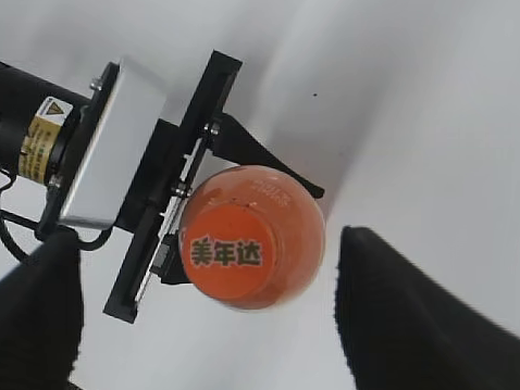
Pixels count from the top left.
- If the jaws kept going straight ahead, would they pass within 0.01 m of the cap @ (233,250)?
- no
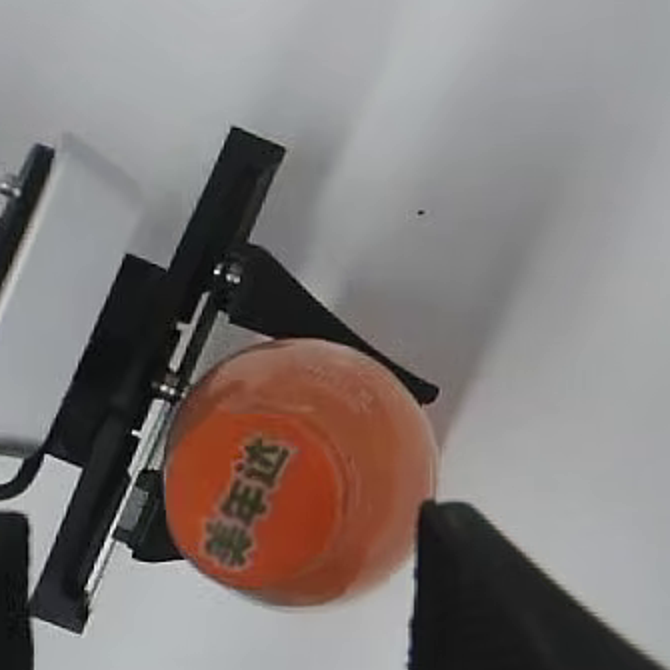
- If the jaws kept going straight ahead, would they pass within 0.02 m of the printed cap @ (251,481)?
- yes
